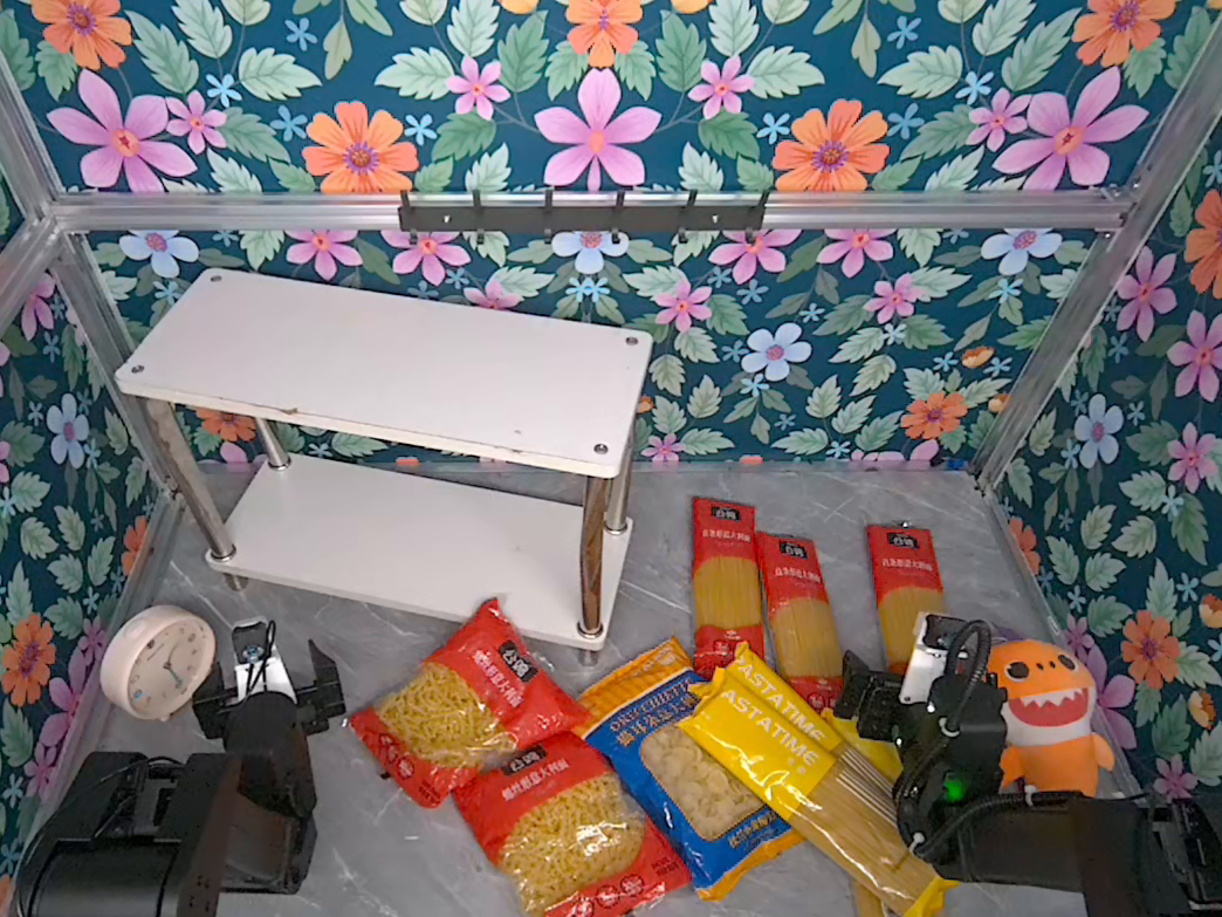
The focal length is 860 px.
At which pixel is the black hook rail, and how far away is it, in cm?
(479, 216), 93.9 cm
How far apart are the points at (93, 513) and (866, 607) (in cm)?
99.4
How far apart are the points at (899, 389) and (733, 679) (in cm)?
50.1
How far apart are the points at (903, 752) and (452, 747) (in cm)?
45.0
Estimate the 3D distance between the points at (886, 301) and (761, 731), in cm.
56.3
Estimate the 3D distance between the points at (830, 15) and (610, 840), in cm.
81.6
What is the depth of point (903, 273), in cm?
102.9
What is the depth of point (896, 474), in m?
1.245
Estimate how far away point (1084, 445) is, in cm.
106.9
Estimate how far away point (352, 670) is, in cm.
102.9
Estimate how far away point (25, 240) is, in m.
0.921
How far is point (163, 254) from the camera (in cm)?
100.9
